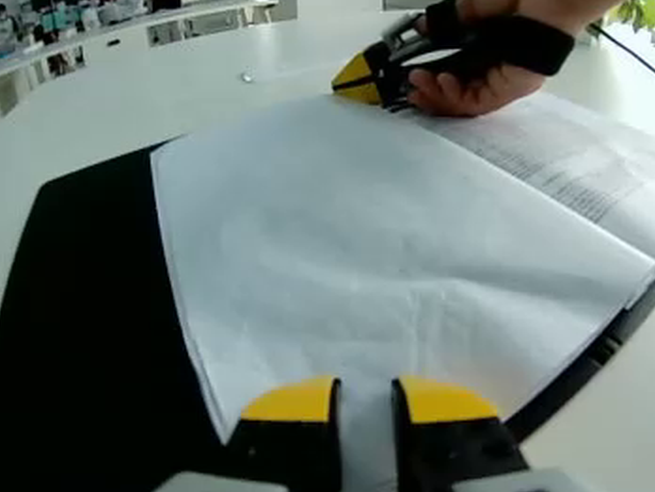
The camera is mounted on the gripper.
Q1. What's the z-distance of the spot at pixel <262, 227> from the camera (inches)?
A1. Around 7.9 in.

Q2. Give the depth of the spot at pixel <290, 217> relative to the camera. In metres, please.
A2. Around 0.204 m.

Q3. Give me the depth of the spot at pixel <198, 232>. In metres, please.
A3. Around 0.204 m.

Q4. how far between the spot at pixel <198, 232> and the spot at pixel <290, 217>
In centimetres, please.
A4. Around 5.1 cm.

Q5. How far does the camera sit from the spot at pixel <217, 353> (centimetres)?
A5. Around 14.2 cm.

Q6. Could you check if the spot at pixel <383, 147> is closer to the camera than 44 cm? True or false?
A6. True.

